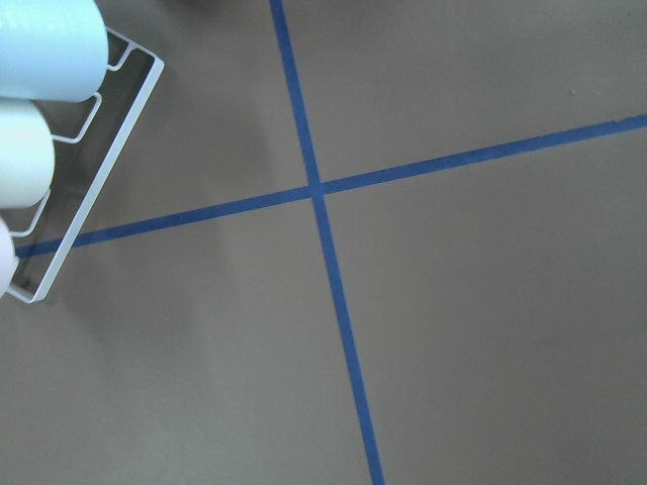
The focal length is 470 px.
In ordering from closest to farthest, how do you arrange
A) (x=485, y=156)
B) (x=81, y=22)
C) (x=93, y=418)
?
(x=81, y=22)
(x=485, y=156)
(x=93, y=418)

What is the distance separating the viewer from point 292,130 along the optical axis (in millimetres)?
373

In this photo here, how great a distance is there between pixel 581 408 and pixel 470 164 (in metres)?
0.211

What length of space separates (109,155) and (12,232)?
9.9 centimetres

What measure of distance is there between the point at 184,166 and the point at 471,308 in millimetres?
256

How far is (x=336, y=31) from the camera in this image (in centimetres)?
36.7

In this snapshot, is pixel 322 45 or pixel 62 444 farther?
pixel 62 444

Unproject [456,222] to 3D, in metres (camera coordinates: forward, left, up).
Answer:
(0.368, -0.103, 0.018)

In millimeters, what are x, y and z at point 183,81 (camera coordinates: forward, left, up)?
(377, 113, 132)

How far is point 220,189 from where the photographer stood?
0.379 m

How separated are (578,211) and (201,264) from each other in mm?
299

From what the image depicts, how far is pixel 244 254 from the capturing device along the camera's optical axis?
1.248 ft

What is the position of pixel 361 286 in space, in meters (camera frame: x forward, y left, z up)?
(0.375, -0.030, -0.033)

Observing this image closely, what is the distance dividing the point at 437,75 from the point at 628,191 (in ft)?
0.560

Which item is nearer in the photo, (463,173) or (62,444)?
(463,173)

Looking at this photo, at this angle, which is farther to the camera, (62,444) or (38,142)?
(62,444)

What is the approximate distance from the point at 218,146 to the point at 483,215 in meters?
0.217

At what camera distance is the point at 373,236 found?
1.223 feet

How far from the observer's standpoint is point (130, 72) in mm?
378

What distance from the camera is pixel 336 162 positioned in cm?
37.2

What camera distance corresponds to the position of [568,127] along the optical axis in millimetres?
359

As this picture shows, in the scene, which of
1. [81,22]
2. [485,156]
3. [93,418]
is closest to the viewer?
[81,22]

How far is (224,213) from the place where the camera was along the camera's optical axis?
380 mm
